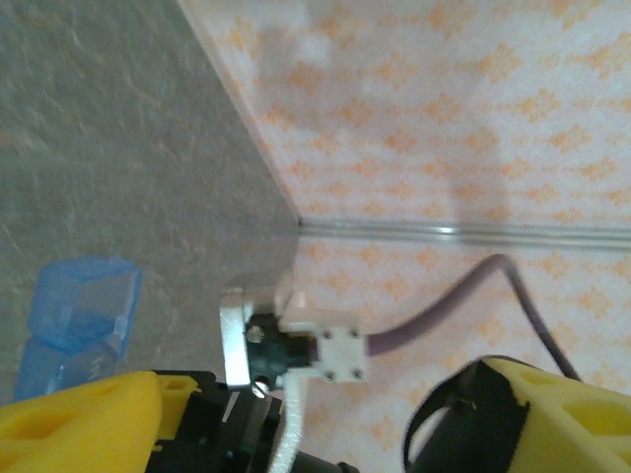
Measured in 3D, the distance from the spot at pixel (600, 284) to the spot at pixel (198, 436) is 32.4 inches.
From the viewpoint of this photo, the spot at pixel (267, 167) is 26.6 inches away.
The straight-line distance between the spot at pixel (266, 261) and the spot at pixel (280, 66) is 12.7 inches.
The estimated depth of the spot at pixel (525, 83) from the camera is 19.3 inches.
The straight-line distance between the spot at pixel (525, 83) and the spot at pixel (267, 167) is 15.9 inches.
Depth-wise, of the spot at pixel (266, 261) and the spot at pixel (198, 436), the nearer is the spot at pixel (198, 436).
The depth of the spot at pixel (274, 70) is 21.1 inches.
